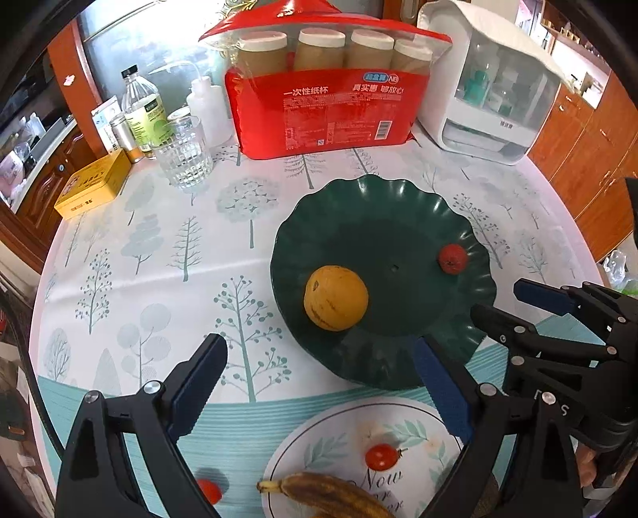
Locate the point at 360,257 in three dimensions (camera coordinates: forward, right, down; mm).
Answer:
(254, 45, -13)

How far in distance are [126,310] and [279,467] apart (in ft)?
0.791

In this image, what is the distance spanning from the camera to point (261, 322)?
0.228 m

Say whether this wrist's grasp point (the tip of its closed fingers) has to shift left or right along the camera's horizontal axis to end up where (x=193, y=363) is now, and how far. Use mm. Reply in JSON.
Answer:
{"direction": "left", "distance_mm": 49}

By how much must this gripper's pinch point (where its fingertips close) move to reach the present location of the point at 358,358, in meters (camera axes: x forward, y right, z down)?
(0.070, 0.035, 0.042)

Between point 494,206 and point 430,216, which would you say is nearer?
point 430,216

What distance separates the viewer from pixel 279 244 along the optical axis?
0.239 metres

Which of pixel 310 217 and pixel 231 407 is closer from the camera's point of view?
pixel 231 407

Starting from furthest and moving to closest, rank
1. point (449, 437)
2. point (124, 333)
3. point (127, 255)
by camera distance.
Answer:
point (127, 255)
point (124, 333)
point (449, 437)

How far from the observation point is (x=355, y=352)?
0.673ft

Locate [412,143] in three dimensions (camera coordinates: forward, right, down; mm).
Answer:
(377, 172, -229)

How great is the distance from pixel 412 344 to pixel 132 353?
295 mm

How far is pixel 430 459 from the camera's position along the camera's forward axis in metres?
0.164

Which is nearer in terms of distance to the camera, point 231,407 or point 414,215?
point 231,407

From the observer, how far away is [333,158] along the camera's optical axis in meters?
0.343

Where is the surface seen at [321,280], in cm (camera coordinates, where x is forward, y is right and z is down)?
(19.5, 0.4, 0.8)

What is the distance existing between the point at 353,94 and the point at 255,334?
31.1cm

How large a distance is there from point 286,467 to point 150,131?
518 mm

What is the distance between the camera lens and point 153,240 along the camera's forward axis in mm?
271

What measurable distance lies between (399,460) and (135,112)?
1.945ft

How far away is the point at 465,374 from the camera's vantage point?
7.4cm

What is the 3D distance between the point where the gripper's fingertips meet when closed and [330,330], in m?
0.082

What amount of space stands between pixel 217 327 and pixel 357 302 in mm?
138

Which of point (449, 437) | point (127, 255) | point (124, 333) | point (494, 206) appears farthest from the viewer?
point (494, 206)

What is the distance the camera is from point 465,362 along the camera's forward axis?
0.182 m

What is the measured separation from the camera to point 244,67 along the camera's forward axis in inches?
7.63

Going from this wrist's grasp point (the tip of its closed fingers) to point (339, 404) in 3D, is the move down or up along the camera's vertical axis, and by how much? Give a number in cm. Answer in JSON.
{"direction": "down", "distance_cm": 8.4}
